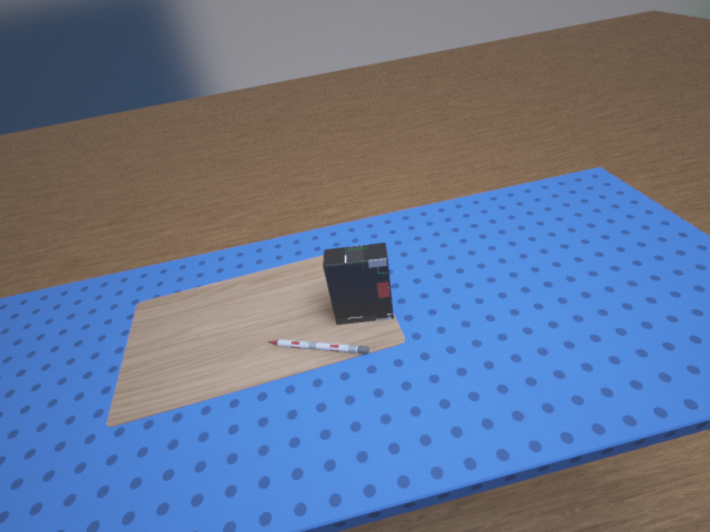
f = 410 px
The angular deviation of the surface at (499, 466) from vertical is 90°.
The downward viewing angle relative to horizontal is 39°.
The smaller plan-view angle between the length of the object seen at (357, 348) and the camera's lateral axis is 12°.
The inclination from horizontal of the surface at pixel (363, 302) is 90°.
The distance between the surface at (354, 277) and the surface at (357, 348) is 9.3 cm.
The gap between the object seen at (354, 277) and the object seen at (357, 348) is 3.8 cm.
